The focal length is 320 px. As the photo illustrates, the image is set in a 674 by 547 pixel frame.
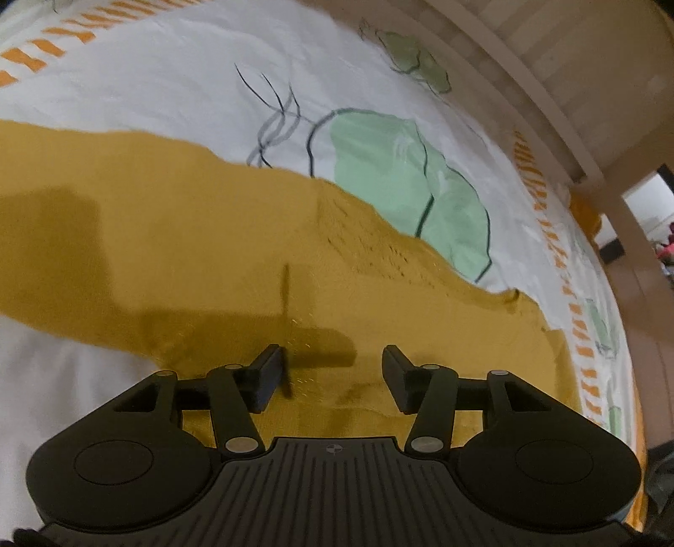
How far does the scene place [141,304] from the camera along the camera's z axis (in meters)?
0.120

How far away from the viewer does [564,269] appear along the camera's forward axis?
1.682 feet

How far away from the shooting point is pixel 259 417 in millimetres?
126

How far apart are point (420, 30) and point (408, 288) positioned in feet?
2.810

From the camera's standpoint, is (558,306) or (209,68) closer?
(209,68)

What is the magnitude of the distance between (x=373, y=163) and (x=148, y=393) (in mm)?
262

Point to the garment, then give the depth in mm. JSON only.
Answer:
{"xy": [211, 253], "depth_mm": 151}

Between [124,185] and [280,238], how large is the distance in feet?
0.318

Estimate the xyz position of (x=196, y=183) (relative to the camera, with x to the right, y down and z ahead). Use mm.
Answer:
(-79, -58, 164)

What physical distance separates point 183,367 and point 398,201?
22.0 centimetres

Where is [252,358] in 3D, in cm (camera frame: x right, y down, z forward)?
(-3.7, 3.5, 13.8)

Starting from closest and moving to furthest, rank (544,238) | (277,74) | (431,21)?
(277,74) < (544,238) < (431,21)

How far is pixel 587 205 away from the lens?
86.5 centimetres

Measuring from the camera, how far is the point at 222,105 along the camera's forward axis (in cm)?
21.5

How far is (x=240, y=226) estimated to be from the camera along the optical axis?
170mm

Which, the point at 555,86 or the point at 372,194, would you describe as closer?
the point at 372,194

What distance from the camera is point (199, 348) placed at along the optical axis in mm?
127

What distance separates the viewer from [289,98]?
0.272 m
